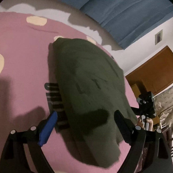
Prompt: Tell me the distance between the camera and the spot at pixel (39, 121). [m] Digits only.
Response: 0.108

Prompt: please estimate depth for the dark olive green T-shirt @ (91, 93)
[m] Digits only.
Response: 0.134

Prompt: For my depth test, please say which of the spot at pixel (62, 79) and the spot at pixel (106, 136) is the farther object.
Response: spot at pixel (62, 79)

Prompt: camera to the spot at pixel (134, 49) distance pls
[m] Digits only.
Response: 1.155

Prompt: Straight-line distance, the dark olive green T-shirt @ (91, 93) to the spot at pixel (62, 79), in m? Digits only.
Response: 0.060

